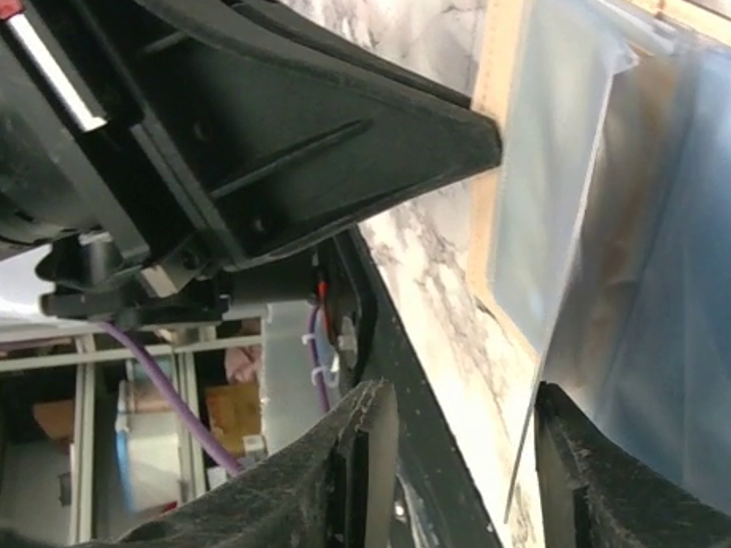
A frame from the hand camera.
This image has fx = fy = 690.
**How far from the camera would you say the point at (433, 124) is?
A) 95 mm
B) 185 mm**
B

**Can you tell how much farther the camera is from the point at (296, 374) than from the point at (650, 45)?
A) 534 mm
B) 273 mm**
A

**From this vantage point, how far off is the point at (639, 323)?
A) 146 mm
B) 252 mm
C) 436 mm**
A

